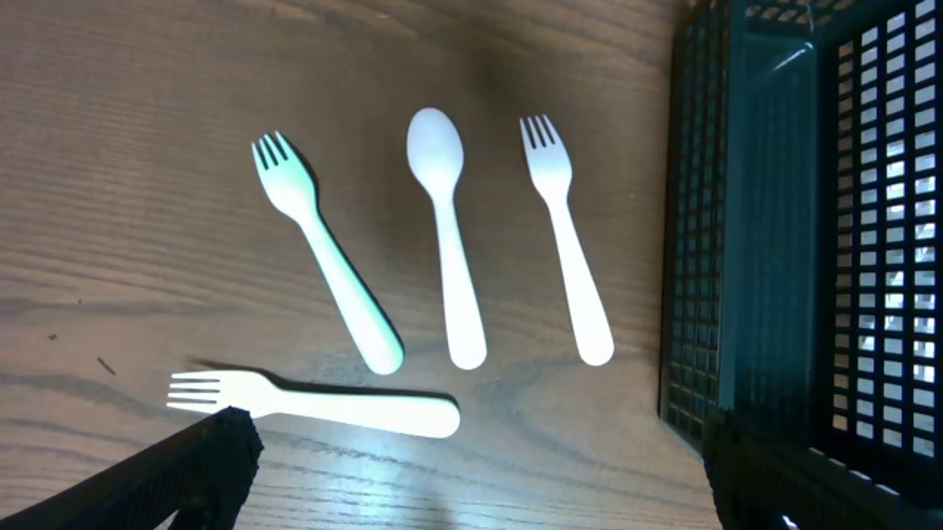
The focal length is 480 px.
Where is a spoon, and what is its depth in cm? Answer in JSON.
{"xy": [433, 142], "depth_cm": 28.8}
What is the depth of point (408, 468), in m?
0.282
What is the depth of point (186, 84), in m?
0.283
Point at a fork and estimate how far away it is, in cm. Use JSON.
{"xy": [545, 152], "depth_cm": 29.5}
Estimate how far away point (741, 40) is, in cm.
24.0
